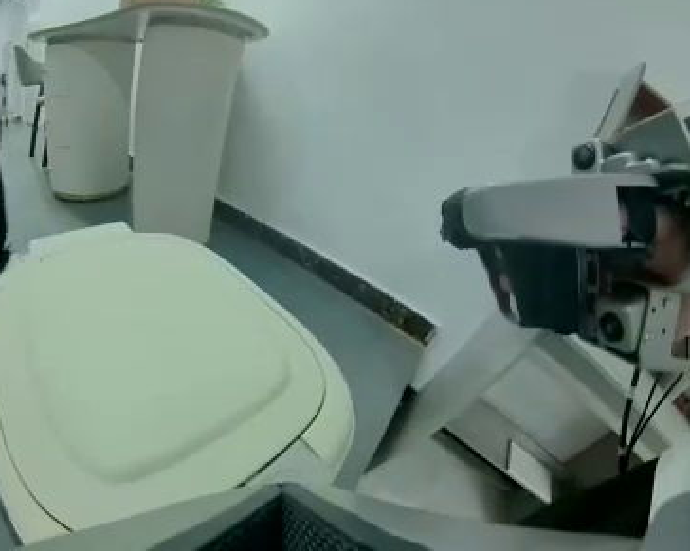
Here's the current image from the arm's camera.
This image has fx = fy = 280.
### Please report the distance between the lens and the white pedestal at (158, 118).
70.6 centimetres.

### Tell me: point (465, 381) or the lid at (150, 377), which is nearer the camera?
The lid at (150, 377).

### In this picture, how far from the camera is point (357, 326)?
102.9 centimetres.

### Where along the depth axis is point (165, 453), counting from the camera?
9.5 centimetres.

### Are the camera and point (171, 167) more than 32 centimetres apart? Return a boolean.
True

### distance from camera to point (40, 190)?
102.6 centimetres.

